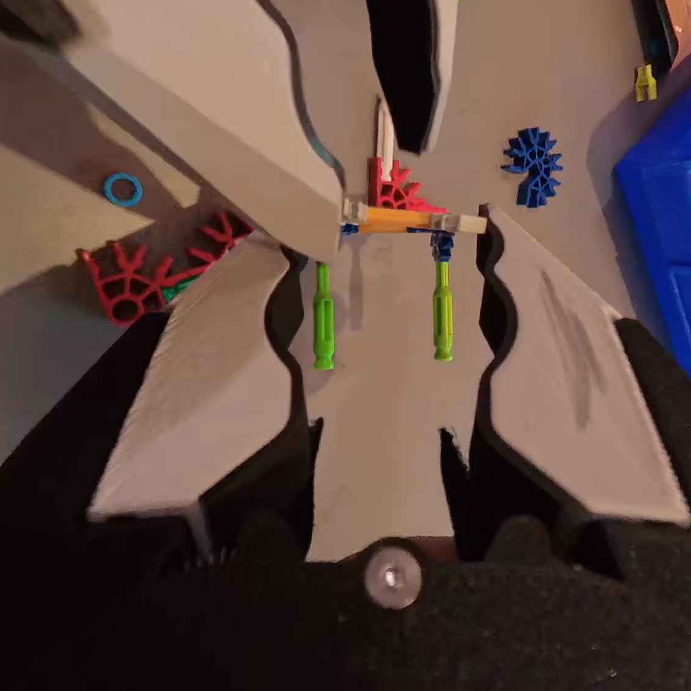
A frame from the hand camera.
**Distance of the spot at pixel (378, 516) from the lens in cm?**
about 22.2 cm

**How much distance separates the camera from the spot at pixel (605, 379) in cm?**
about 7.8 cm

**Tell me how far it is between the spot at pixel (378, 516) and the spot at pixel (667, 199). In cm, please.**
about 20.6 cm

